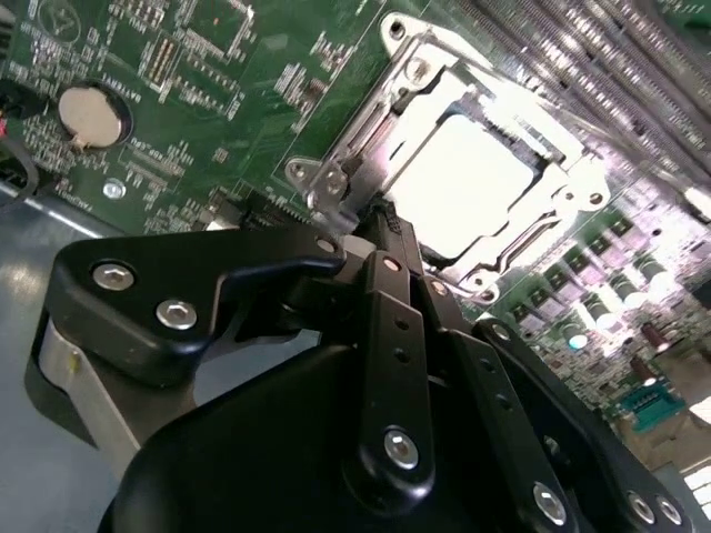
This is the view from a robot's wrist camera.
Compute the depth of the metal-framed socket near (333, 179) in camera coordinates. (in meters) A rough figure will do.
Approx. 0.15m.

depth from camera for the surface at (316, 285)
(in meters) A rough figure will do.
Approx. 0.11m.

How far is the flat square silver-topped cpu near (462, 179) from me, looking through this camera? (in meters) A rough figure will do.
Approx. 0.15m.

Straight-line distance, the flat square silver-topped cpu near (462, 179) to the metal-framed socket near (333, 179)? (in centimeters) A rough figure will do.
Approx. 4cm.

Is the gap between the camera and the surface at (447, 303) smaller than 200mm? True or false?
True.

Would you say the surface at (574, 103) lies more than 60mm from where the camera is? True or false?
True.

